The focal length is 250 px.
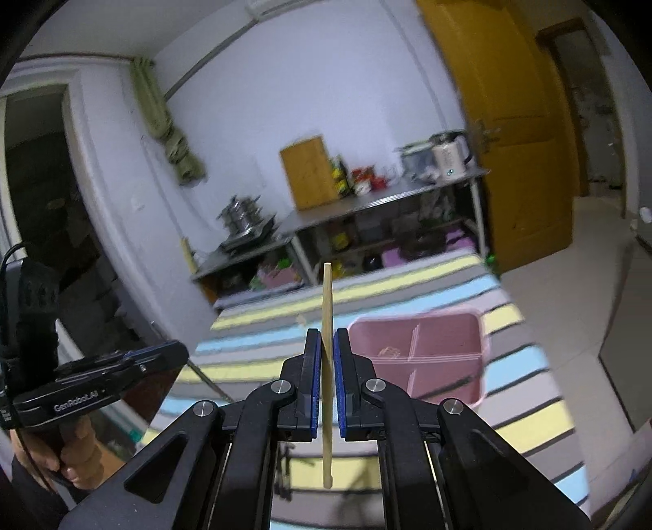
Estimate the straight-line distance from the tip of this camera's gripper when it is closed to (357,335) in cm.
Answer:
16.2

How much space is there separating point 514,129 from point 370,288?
1.346 metres

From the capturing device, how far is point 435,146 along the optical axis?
105.4 cm

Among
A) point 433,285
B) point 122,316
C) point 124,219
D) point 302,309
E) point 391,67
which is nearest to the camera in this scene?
point 433,285

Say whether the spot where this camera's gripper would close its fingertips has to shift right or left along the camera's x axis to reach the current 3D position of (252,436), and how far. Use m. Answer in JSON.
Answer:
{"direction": "left", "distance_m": 0.020}

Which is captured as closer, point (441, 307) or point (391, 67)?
point (441, 307)

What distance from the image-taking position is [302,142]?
56.96 inches

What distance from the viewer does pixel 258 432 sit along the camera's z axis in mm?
58

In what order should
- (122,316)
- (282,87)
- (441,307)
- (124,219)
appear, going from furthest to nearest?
1. (122,316)
2. (282,87)
3. (124,219)
4. (441,307)

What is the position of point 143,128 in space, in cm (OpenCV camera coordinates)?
(-122.5, -97.8, 115.2)

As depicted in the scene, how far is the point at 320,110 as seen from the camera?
136.7 cm

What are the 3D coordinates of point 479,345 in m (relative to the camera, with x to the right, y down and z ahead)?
(0.147, 0.068, 0.197)

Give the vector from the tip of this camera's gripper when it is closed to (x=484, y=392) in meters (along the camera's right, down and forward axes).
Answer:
(0.138, 0.067, 0.037)

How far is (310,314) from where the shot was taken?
1.922ft

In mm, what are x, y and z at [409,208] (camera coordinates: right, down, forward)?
(557, -418, 1528)

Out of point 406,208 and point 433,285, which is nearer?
point 433,285

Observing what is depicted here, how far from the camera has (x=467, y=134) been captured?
962mm

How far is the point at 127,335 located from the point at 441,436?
12.263 feet

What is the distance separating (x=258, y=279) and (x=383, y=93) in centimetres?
143.3

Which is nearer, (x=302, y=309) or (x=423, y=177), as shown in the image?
(x=302, y=309)

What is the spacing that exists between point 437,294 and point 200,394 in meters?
0.546

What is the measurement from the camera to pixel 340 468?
0.804 ft

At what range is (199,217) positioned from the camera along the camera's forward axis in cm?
166.8

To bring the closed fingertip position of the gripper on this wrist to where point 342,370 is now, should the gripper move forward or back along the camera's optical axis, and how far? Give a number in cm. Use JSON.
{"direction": "back", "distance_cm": 4.2}

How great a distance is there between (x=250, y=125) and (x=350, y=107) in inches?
26.99

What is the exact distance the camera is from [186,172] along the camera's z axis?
4.944 ft

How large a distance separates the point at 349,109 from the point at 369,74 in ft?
0.973
